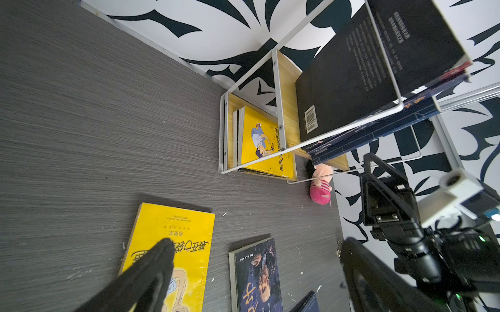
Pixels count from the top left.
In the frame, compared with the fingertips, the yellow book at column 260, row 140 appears higher.
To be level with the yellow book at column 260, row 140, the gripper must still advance 36.3 centimeters.
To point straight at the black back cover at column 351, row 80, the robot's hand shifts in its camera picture up.
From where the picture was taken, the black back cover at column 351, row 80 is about 24.2 centimeters away.
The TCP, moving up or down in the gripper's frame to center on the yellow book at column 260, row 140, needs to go 10.1 centimeters down.
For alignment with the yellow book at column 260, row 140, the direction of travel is right.
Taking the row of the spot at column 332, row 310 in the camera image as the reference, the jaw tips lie above it.
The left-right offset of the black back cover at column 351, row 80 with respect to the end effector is 13.6 centimeters right.
